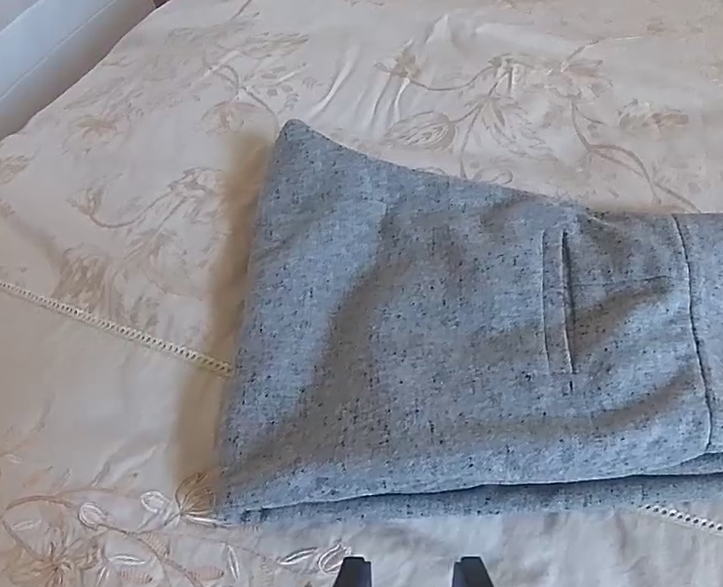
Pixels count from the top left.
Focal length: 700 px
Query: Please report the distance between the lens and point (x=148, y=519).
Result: 359 mm
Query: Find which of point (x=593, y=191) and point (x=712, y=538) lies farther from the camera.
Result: point (x=593, y=191)
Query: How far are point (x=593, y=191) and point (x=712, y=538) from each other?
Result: 251 mm
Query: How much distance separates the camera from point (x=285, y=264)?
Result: 416 mm
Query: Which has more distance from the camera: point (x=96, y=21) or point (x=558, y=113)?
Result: point (x=96, y=21)
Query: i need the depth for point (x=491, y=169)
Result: 487 mm
